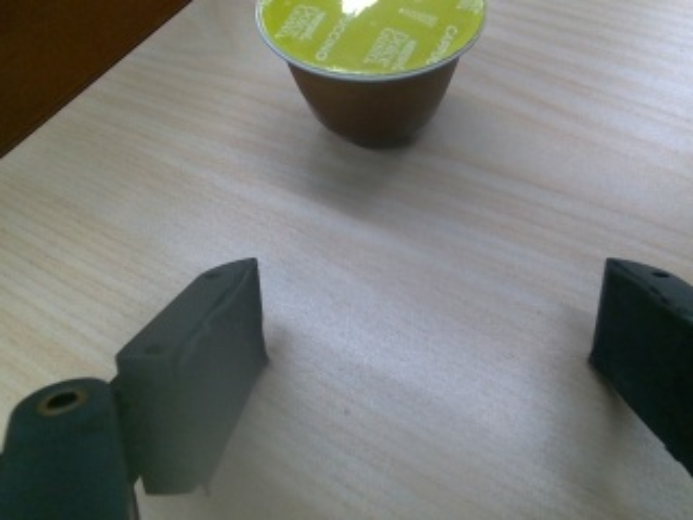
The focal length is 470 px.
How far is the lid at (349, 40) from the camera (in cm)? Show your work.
Actual span ≈ 4.5 cm
Edges: (265, 40), (473, 40)
Span in the image = 473 - 265 = 208 px
Distance = focal length * actual span / span in the image = 470 * 4.5 / 208 = 10.2 cm
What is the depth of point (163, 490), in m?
0.064
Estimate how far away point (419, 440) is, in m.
0.097
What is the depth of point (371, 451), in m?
0.096
